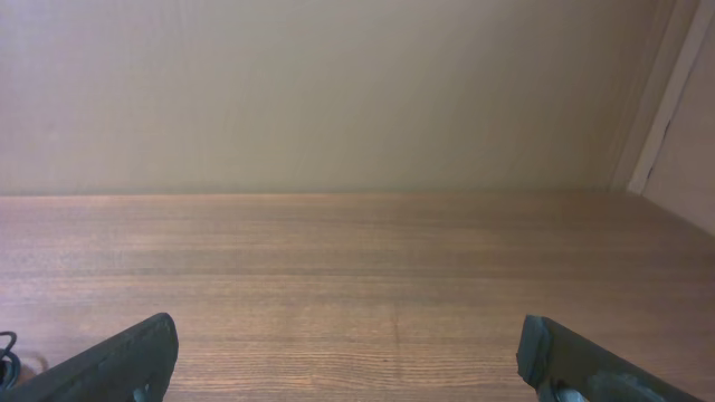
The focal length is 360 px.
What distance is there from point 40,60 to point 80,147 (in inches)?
5.36

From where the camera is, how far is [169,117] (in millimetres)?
583

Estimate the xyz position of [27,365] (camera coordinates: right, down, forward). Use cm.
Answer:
(-27.6, 14.0, 30.4)

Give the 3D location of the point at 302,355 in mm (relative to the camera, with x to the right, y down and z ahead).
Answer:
(-45, 136, 316)

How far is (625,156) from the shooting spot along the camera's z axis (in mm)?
636

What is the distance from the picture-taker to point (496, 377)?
29.6 cm

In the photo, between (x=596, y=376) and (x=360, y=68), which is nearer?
(x=596, y=376)

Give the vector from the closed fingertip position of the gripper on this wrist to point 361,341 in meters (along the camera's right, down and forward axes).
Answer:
(0.007, 0.095, 0.237)

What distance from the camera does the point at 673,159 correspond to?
1.900 feet

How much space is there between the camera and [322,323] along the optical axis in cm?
35.1

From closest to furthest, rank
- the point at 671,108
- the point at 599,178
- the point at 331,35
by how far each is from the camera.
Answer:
the point at 331,35 → the point at 671,108 → the point at 599,178

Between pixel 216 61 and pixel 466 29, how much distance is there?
384mm

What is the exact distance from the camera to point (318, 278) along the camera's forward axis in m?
0.415

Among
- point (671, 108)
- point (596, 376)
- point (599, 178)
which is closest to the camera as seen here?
point (596, 376)

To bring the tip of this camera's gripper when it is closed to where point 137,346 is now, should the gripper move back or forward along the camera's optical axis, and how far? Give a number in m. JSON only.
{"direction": "back", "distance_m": 0.018}

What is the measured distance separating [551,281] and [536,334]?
0.373 metres

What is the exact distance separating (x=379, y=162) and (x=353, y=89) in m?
0.130

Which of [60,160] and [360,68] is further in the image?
[60,160]

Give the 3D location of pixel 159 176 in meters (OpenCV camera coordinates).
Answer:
(-0.337, -0.040, 0.624)

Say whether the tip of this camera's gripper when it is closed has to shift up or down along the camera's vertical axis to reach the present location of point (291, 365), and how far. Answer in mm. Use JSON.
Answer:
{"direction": "down", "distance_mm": 106}

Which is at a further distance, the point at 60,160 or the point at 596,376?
the point at 60,160

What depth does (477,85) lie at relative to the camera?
58.2 centimetres

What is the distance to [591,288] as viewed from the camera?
1.314 feet

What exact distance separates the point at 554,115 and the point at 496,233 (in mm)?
256

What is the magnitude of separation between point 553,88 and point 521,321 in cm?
41.4

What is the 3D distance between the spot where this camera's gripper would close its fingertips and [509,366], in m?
0.272

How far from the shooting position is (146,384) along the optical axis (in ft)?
0.267
